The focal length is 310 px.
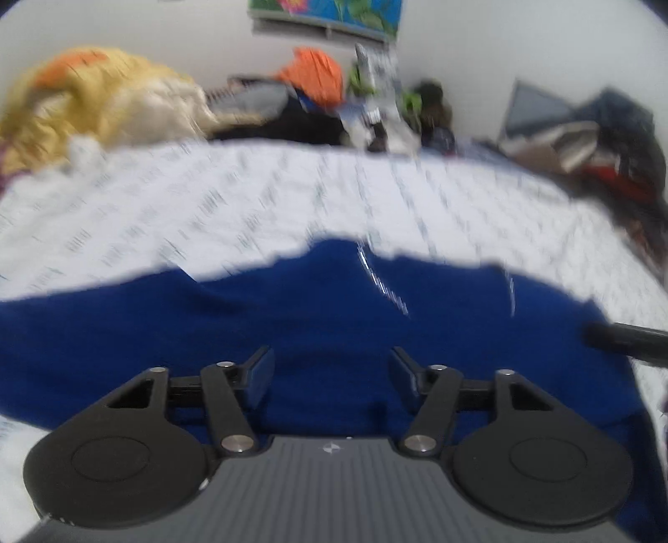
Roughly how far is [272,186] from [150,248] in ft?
0.62

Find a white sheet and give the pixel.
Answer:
(259,201)

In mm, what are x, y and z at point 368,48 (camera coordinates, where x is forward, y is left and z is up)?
(1835, -287, 1728)

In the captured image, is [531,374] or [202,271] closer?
[531,374]

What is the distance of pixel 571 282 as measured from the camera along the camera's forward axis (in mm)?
334

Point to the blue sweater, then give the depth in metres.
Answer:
[317,318], 0.223 metres

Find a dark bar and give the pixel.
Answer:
(626, 336)

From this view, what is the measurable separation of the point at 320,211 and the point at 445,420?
0.32 m

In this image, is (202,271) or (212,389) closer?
(212,389)

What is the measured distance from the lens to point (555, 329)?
0.827 ft

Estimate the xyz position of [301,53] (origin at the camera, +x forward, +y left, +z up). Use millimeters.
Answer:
(1144, 130, 1038)

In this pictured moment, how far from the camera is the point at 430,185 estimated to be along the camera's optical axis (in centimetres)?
49.9

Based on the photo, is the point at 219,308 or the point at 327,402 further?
the point at 219,308

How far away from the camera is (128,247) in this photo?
0.857 feet

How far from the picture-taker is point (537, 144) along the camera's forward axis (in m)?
1.22

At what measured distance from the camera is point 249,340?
197 millimetres

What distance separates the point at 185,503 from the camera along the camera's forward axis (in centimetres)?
3.9

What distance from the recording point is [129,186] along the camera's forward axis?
1.163 feet

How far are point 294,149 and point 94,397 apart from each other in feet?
1.68

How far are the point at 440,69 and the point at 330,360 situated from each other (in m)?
2.89
